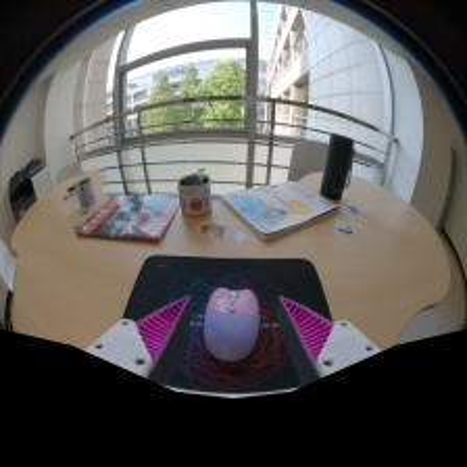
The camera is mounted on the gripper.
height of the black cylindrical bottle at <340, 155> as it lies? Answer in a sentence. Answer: As it sits, the black cylindrical bottle at <340, 155> is 199 mm tall.
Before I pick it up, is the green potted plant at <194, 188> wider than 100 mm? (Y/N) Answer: N
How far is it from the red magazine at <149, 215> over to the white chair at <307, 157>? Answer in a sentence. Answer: Taking depth into account, the red magazine at <149, 215> and the white chair at <307, 157> are 1099 mm apart.
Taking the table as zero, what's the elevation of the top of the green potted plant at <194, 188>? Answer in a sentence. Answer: Measured up from the table, the highest point of the green potted plant at <194, 188> is at 92 mm.
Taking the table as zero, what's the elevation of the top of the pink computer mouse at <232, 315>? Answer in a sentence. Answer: Measured up from the table, the highest point of the pink computer mouse at <232, 315> is at 41 mm.
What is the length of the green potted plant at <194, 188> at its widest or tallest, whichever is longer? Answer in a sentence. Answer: Based on the photo, the length of the green potted plant at <194, 188> is estimated at 99 mm.
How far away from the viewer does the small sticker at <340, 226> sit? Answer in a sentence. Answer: From the viewpoint of this photo, the small sticker at <340, 226> is 405 mm away.
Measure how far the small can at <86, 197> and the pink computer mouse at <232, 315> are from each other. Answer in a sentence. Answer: The small can at <86, 197> and the pink computer mouse at <232, 315> sit about 600 mm from each other.
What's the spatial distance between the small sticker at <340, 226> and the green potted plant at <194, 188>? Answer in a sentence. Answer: A string stretched from the small sticker at <340, 226> to the green potted plant at <194, 188> would measure 361 mm.
